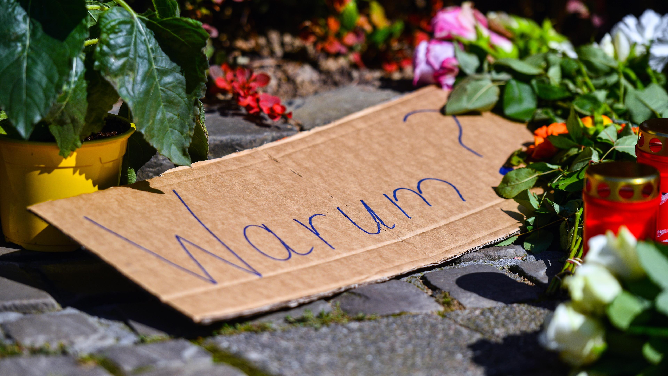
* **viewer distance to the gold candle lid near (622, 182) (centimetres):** 61.6
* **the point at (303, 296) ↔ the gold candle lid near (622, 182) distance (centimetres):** 27.2
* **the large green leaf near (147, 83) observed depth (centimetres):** 69.7
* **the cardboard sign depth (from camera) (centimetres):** 77.4
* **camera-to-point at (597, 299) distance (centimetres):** 55.4
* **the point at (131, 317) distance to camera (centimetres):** 65.0
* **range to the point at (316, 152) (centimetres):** 88.1
